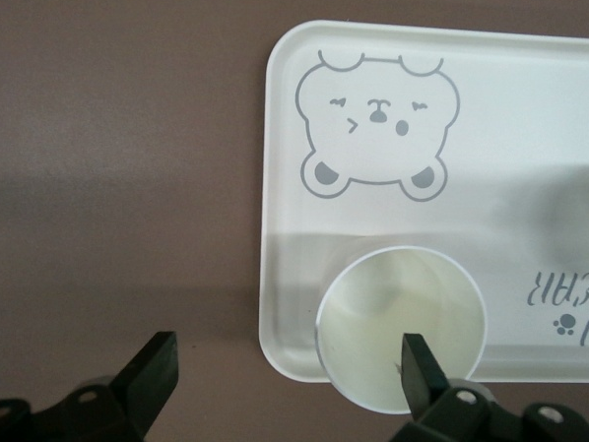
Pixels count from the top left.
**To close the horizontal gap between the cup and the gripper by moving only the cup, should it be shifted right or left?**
Left.

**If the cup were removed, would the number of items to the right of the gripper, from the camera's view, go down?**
Yes.

